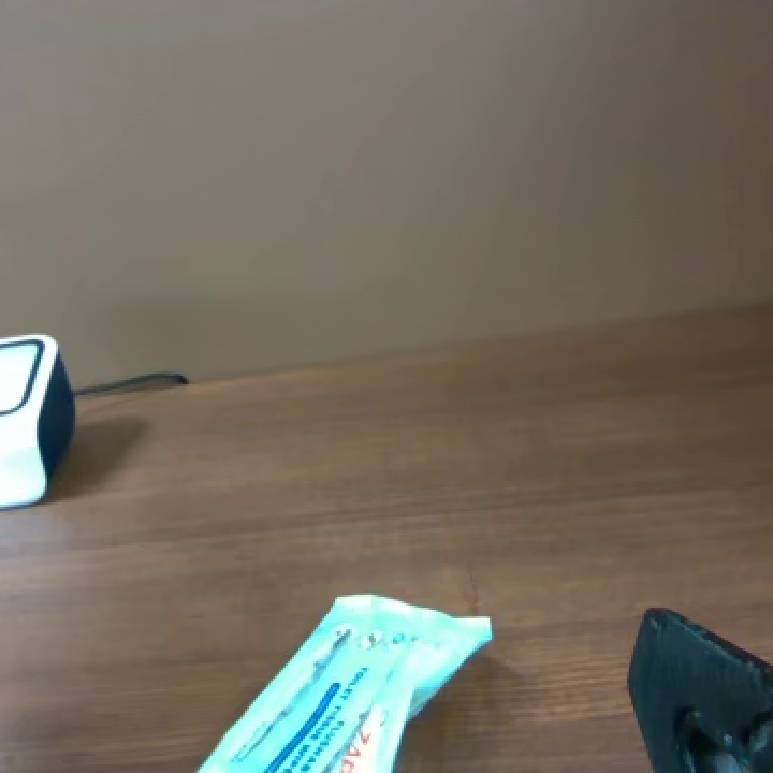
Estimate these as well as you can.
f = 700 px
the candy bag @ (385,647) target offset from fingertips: Right: 4 centimetres / down: 15 centimetres / forward: 15 centimetres.
